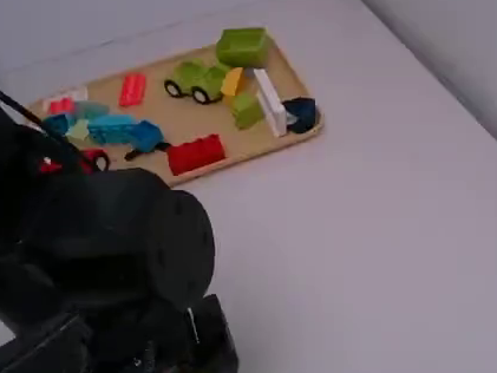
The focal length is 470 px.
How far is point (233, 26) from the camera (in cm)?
79.4
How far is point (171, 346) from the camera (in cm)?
28.2
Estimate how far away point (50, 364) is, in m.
0.081
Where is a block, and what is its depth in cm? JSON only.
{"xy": [247, 108], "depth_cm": 57.8}
